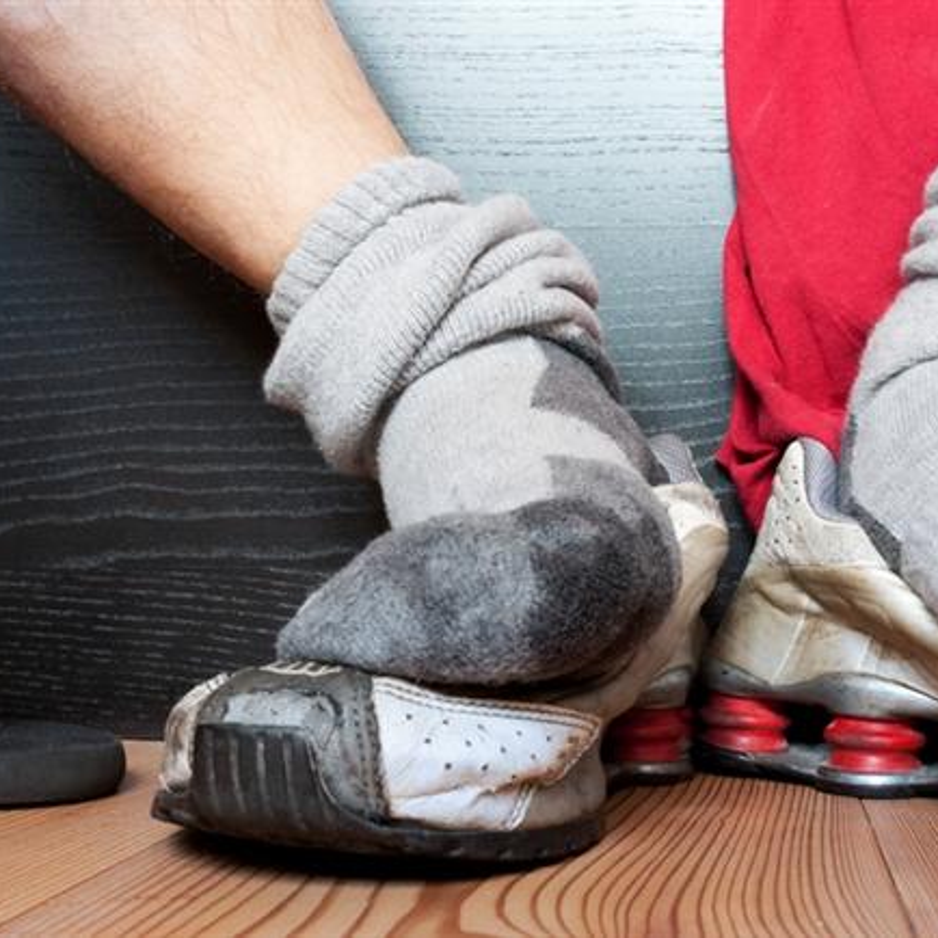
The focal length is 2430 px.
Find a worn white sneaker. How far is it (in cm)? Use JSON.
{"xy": [441, 740], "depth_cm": 74.6}
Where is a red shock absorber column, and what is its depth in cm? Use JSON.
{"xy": [874, 746], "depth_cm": 93.4}
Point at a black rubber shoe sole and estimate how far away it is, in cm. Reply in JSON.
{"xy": [312, 818], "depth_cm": 73.2}
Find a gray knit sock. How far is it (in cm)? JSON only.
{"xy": [470, 439], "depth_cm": 83.9}
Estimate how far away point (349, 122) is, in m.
0.929
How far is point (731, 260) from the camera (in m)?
1.086
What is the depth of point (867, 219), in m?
1.031
